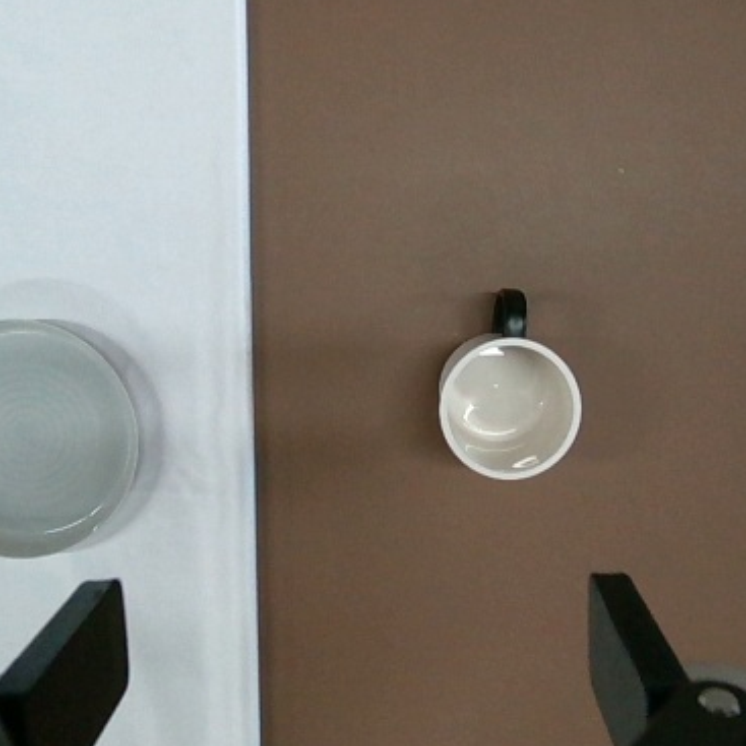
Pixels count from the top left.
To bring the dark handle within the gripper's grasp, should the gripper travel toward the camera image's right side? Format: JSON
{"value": "yes"}
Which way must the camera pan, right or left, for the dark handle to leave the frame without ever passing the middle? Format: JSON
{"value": "left"}
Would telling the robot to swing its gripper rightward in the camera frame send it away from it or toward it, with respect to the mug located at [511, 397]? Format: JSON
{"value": "toward it"}
